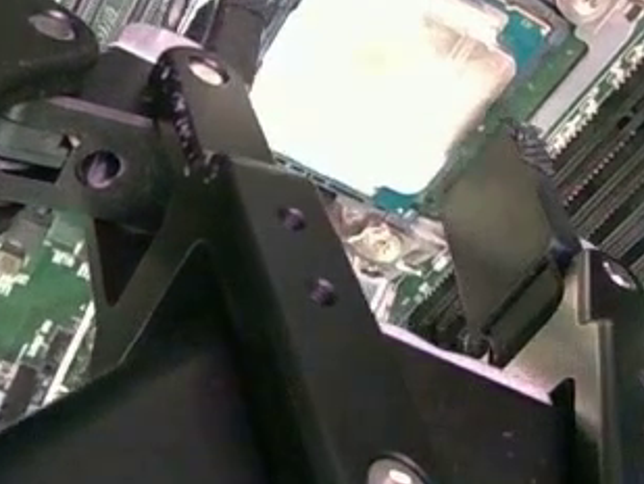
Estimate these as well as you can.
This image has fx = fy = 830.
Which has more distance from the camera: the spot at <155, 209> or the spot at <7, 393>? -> spot at <7, 393>
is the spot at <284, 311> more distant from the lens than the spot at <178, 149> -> No
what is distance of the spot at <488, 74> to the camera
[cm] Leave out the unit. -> 15.6
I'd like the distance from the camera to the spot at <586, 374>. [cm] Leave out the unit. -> 9.6
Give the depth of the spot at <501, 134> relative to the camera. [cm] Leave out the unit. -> 14.8
